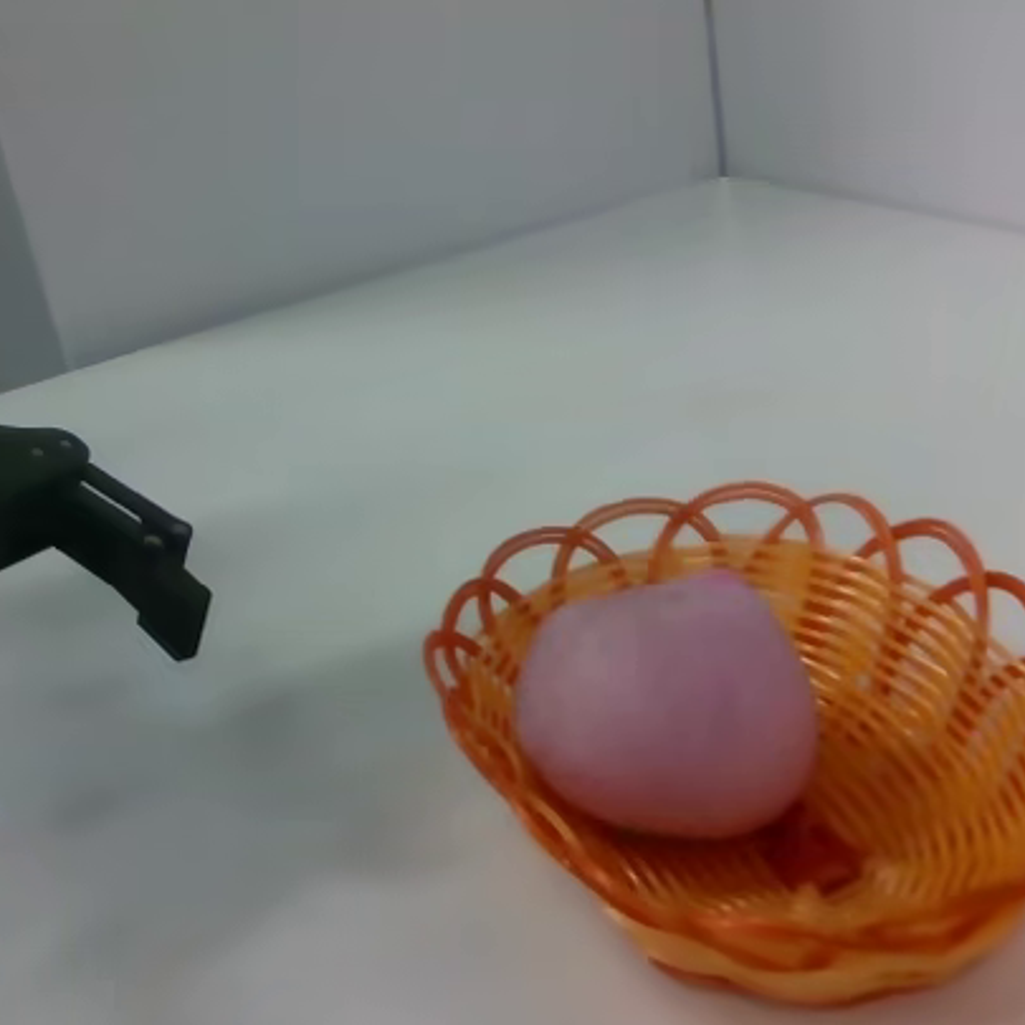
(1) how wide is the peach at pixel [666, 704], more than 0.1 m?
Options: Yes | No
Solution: No
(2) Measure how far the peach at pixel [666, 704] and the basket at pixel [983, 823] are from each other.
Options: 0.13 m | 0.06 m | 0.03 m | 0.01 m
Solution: 0.06 m
